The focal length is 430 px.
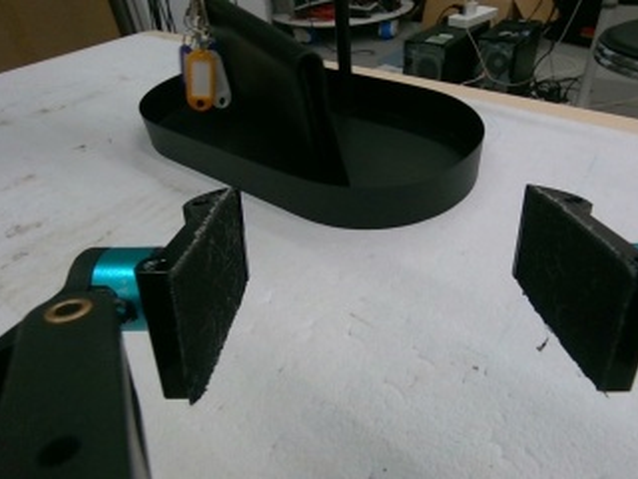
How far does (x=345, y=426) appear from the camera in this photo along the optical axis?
0.167 meters

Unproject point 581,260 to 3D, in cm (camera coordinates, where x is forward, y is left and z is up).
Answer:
(8.1, -5.1, -0.4)

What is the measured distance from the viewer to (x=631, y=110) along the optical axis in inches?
64.18

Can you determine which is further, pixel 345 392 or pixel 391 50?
pixel 391 50

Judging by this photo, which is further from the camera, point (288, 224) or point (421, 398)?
point (288, 224)

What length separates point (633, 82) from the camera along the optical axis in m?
1.828

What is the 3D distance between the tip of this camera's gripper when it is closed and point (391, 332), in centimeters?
9.6

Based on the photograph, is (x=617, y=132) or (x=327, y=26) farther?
(x=327, y=26)

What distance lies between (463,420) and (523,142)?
235 mm

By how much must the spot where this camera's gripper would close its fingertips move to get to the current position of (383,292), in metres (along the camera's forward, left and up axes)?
(0.106, -0.017, -0.020)

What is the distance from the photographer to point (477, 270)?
223 millimetres

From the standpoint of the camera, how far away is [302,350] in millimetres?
196

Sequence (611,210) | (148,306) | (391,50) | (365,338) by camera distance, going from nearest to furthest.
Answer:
1. (148,306)
2. (365,338)
3. (611,210)
4. (391,50)

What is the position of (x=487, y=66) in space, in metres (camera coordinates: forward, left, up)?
(1.660, -0.664, 0.680)

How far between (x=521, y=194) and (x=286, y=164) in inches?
6.53

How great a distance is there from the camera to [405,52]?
1654mm

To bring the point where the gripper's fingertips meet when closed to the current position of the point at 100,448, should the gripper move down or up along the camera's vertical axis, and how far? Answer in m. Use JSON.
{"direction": "down", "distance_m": 0.016}

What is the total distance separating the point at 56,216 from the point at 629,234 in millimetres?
357

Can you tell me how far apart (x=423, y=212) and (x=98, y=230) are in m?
0.205

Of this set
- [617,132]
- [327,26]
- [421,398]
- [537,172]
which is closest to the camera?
[421,398]

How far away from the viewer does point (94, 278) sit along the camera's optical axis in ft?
0.274

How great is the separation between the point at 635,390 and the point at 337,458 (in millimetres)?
120

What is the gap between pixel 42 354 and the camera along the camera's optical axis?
6.2 cm

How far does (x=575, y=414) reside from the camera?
0.520 feet

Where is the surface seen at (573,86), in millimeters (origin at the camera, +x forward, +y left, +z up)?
(1839, -1126, 677)

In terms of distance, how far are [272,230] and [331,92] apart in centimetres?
19.4

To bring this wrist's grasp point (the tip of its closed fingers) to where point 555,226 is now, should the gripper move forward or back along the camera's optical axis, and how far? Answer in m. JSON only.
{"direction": "back", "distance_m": 0.022}
